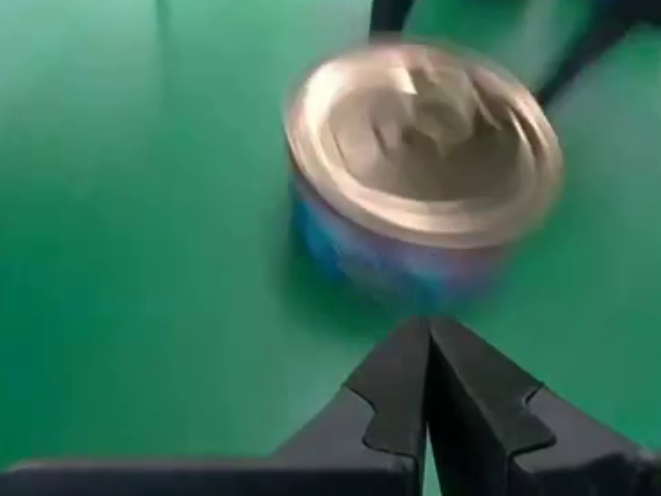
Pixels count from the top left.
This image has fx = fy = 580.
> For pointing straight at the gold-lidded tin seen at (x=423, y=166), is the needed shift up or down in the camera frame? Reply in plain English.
That's a move up.
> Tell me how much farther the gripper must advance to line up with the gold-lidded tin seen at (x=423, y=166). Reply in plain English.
69 mm more.
